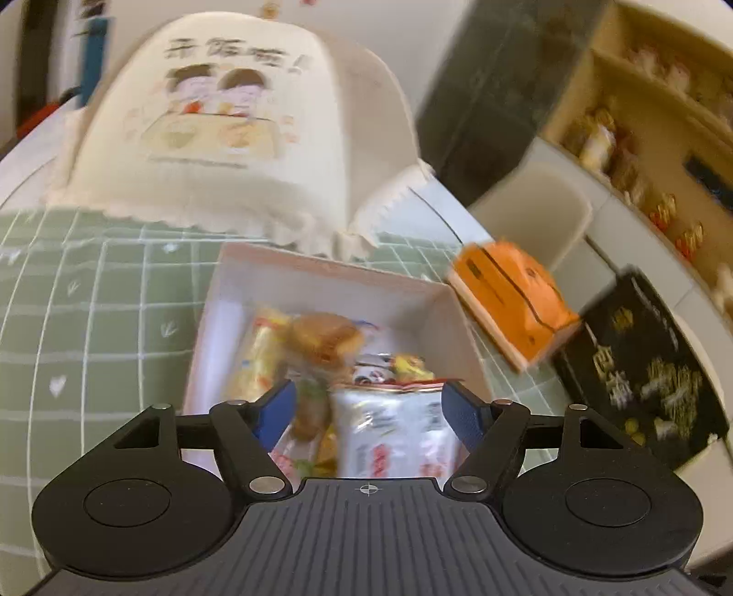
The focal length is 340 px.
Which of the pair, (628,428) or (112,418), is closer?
(112,418)

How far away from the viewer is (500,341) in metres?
0.349

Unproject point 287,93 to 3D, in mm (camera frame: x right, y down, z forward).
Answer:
(-91, -235, 325)

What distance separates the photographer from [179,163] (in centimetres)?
31.1

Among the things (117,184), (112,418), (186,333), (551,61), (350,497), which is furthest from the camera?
(551,61)

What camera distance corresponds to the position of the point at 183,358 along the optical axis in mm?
227

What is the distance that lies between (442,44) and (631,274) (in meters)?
1.758

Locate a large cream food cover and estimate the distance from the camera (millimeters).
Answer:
[220, 138], 314 millimeters

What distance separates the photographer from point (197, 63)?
0.291 metres

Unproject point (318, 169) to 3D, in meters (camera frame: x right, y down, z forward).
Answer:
(-0.054, -0.145, 0.349)

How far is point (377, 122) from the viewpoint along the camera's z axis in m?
0.534

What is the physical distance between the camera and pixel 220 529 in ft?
0.150

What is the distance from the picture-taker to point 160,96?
28.6 cm

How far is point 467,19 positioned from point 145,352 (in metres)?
2.033

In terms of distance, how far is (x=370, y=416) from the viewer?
7.58 inches

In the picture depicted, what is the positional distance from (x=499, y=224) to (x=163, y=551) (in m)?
1.227

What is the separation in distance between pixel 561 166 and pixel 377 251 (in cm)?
103.3

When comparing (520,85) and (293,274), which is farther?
(520,85)
